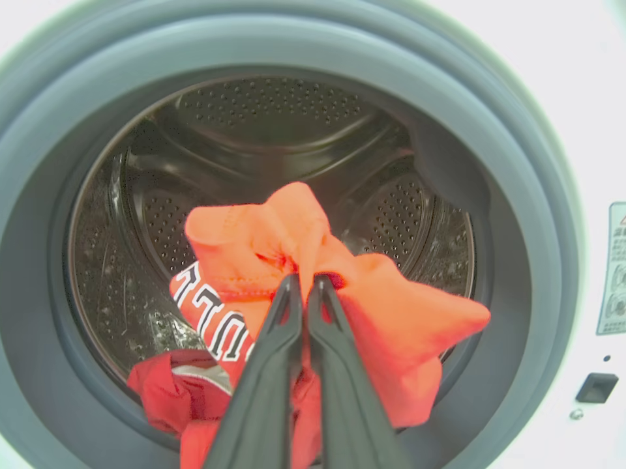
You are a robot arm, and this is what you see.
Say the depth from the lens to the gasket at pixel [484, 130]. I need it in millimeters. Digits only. 127
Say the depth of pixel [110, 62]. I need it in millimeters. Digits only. 111
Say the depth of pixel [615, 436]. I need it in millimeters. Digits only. 190
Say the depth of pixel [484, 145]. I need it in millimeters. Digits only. 130
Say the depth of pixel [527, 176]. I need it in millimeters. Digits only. 135
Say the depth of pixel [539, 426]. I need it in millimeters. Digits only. 193
